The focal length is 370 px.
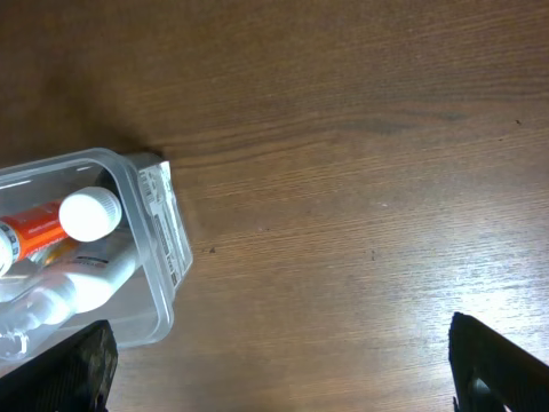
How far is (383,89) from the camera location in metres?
0.29

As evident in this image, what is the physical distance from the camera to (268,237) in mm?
328

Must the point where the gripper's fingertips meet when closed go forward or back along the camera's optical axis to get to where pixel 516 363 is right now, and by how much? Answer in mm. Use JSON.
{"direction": "back", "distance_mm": 18}

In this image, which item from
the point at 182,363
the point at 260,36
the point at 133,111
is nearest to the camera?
the point at 260,36

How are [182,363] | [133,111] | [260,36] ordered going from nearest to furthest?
[260,36], [133,111], [182,363]

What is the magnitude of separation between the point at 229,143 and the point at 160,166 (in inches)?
2.33

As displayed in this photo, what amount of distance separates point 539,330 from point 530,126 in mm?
181

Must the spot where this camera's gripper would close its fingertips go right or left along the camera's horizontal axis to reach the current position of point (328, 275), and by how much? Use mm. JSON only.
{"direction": "right", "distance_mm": 50}

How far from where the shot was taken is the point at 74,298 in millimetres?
233

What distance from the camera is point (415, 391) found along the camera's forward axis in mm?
357

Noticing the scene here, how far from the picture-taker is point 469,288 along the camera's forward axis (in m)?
0.33

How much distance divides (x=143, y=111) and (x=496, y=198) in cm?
30.2

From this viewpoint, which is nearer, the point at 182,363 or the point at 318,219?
the point at 318,219

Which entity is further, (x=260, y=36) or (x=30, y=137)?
(x=30, y=137)

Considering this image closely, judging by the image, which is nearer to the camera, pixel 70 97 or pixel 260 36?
pixel 260 36

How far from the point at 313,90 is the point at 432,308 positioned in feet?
0.71

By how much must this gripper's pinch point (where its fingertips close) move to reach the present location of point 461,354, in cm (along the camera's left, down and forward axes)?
(-5.1, 0.4, 0.2)

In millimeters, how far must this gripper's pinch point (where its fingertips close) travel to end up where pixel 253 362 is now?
292

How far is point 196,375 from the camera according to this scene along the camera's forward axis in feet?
1.22

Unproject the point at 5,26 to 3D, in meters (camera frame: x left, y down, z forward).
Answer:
(0.224, -0.149, 0.300)

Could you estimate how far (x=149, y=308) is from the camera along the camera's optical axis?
0.31m

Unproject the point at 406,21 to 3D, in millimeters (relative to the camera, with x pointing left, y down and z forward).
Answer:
(-99, -139, 279)

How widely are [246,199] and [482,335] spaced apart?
0.806 feet

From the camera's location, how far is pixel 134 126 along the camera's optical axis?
31.3cm

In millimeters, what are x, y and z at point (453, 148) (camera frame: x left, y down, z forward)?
(-144, -46, 299)

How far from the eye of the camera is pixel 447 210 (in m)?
0.31

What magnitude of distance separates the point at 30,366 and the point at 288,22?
11.06 inches
